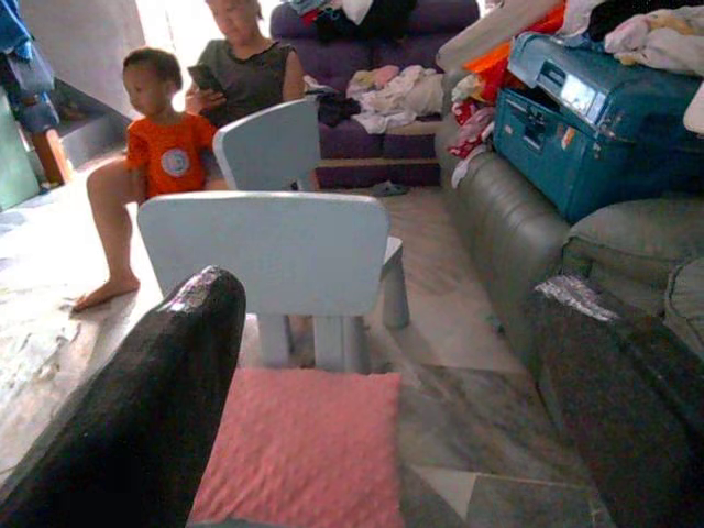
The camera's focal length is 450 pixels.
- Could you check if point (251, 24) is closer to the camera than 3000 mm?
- yes
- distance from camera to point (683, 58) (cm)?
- 79.8 cm
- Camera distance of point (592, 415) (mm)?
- 81 mm
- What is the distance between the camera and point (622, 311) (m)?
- 0.079 m
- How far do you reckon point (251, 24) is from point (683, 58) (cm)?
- 114.2 cm
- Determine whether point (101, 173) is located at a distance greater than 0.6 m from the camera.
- yes
